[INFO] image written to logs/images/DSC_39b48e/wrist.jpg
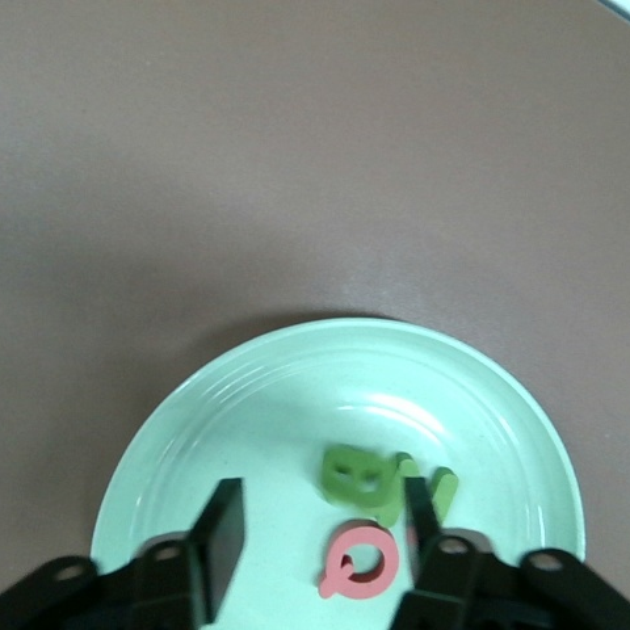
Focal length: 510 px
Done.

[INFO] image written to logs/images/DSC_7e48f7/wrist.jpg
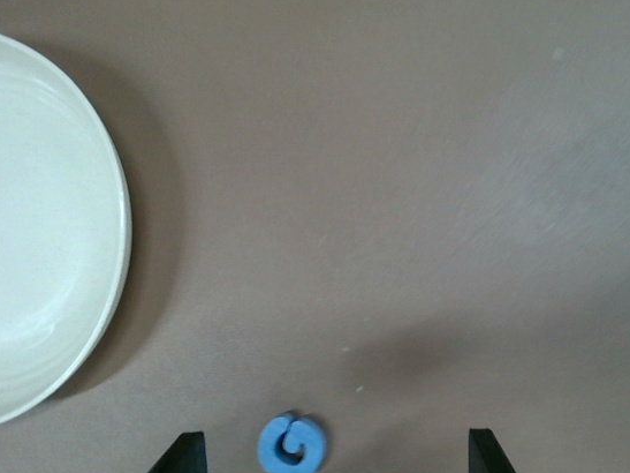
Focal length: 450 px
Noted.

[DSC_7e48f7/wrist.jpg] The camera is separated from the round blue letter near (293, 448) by 21.5 centimetres.
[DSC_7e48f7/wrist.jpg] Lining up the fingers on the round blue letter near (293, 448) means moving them 2.4 centimetres to the left and 3.0 centimetres down.
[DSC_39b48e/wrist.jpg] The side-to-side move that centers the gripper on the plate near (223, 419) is 4.2 centimetres to the left.
